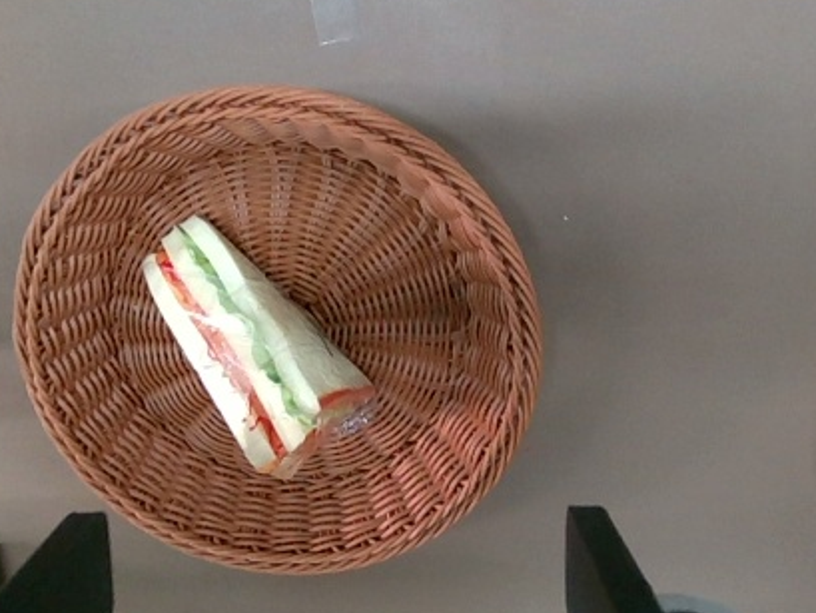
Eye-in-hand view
Operator: how far from the basket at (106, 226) are the gripper tips right now
Answer in mm. Tell me briefly.
Robot: Distance from the fingertips to the basket: 330 mm.
